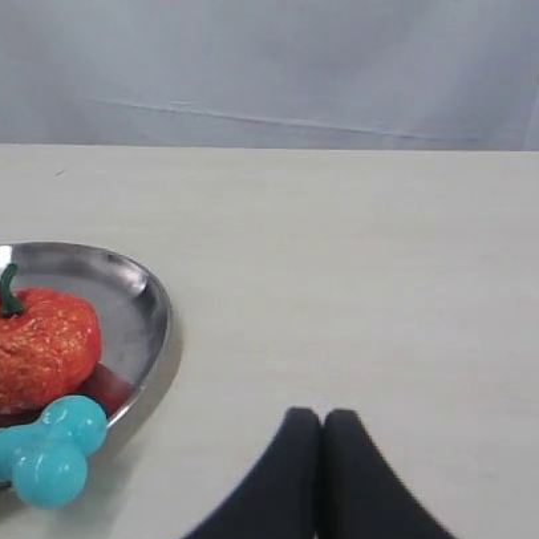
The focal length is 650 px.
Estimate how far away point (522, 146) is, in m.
1.001
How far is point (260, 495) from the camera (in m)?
0.084
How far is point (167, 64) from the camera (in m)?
0.994
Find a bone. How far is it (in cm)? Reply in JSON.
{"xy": [40, 457], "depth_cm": 29.4}
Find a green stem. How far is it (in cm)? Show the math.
Position in the image: (11, 306)
Edge pixels: (3, 273), (11, 316)
Apparent span = √((11 - 3)² + (316 - 273)²) = 44 px
Actual span ≈ 2.6 cm
Distance = focal length × actual span / apparent span = 650 × 2.6 / 44 = 38.4 cm
